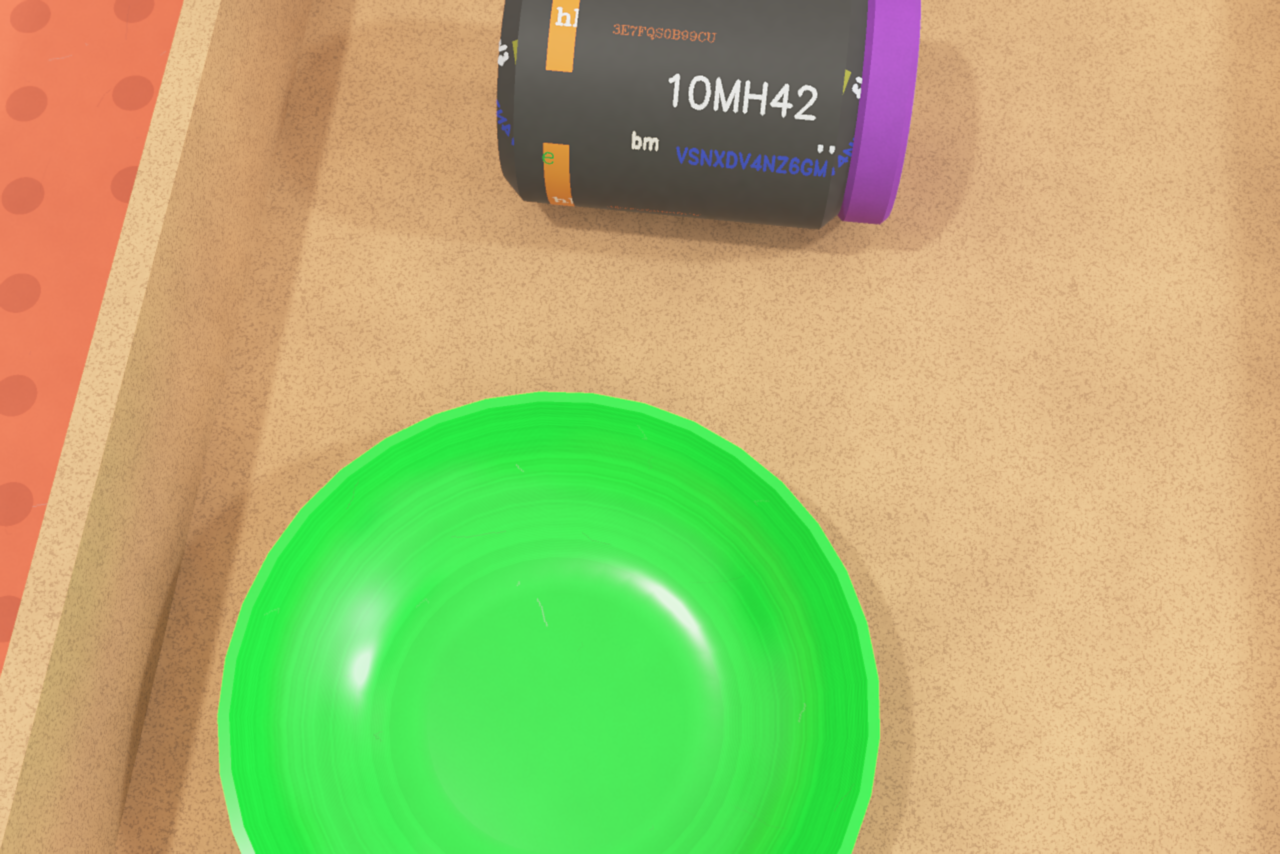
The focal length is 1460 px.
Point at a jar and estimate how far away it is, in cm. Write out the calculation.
Position in the image: (709, 106)
Opposite edges: (496, 115), (911, 115)
Size in pixels = 911 - 496 = 415 px
Physical size ≈ 11.7 cm
Distance = focal length * physical size / size in pixels = 1460 * 11.7 / 415 = 41.2 cm
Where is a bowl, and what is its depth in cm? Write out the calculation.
Position in the image: (550, 649)
Opposite edges: (236, 623), (866, 623)
Size in pixels = 866 - 236 = 630 px
Physical size ≈ 16.7 cm
Distance = focal length * physical size / size in pixels = 1460 * 16.7 / 630 = 38.7 cm
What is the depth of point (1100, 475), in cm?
44.1
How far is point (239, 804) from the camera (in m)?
0.372
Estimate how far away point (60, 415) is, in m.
0.453
